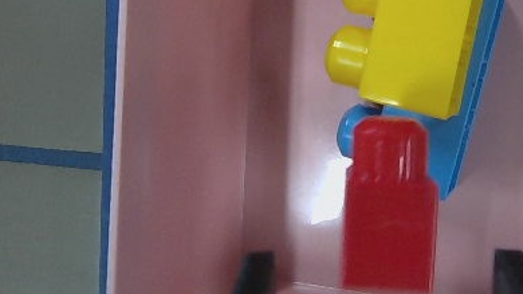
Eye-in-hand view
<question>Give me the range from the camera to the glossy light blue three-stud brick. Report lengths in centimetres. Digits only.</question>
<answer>27.1</answer>
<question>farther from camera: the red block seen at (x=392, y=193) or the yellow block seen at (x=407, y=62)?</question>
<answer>yellow block</answer>
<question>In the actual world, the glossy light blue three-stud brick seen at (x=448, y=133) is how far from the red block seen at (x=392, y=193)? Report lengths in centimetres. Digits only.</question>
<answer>6.8</answer>
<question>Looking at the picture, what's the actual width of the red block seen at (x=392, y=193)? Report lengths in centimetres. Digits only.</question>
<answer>3.1</answer>
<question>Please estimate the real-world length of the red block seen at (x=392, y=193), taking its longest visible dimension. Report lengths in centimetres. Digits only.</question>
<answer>5.7</answer>
